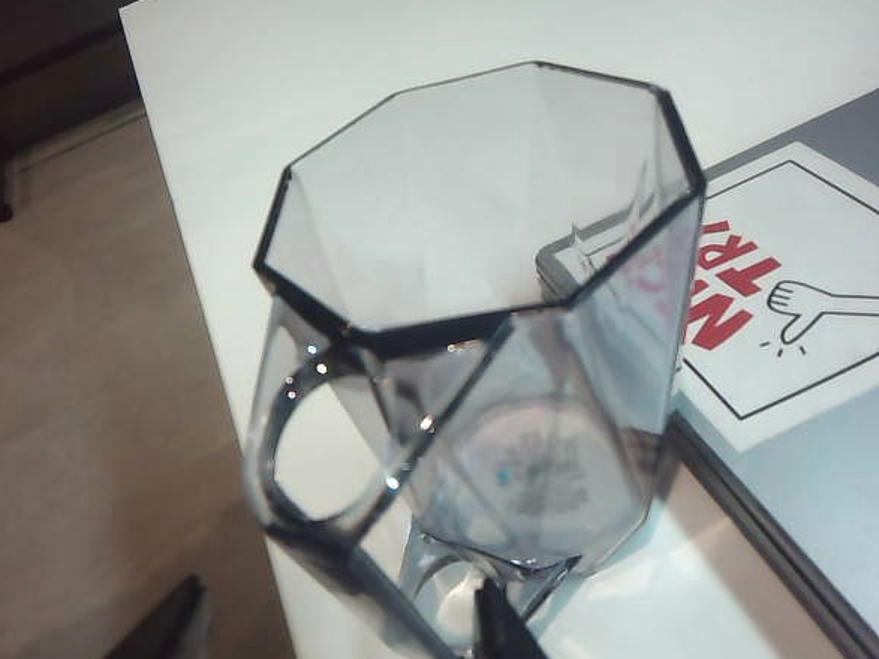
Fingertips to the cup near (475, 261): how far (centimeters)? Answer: 18.6 cm.
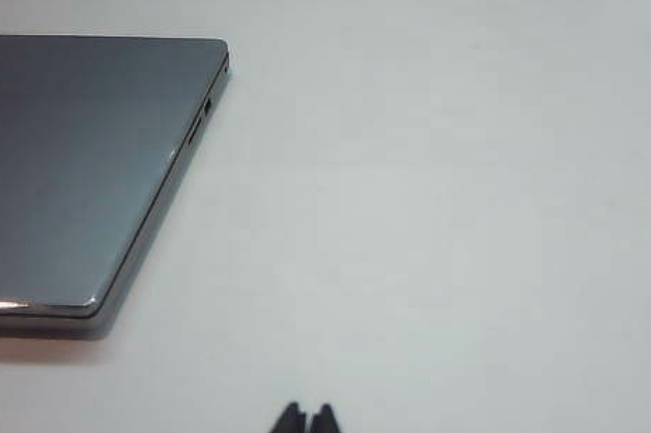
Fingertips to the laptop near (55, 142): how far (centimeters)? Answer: 28.0 cm.
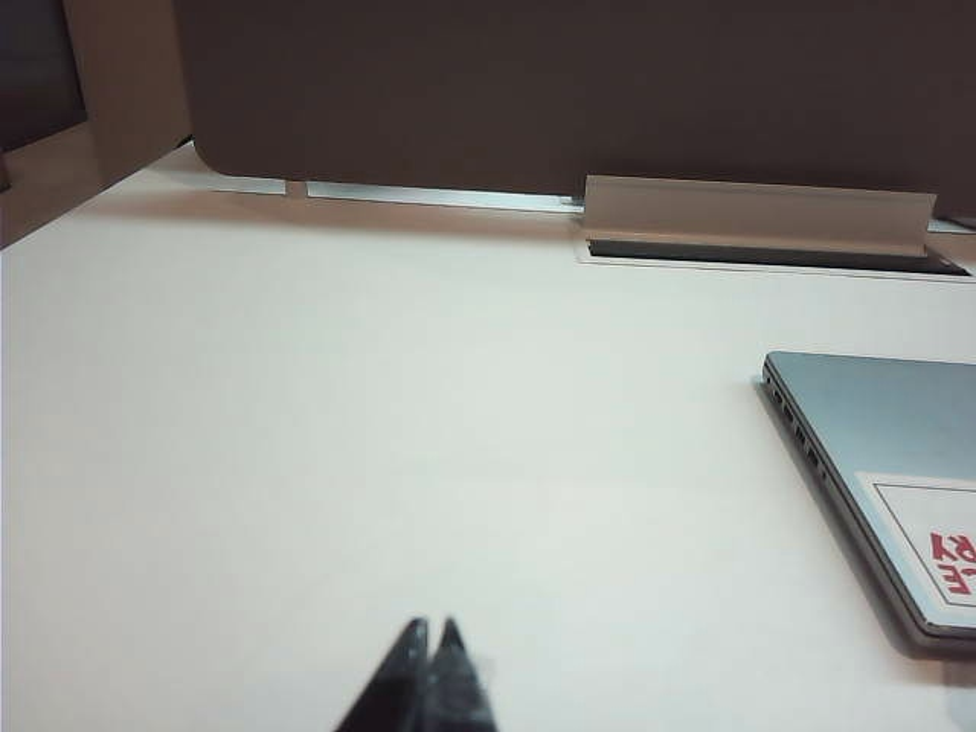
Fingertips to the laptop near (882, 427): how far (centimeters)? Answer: 37.0 cm.
